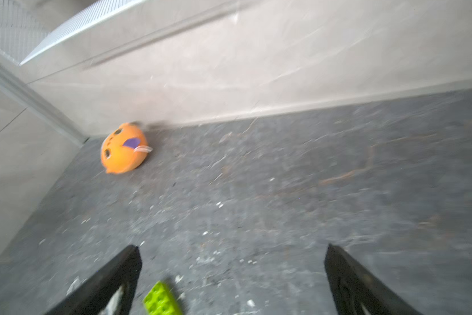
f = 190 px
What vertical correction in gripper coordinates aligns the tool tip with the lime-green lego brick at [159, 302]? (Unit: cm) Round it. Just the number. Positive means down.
23

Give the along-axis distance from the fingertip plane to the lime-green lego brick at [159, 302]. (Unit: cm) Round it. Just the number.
9

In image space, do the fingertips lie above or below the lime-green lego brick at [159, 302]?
above

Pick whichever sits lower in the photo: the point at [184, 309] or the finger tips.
the point at [184, 309]

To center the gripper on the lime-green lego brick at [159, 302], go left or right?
left

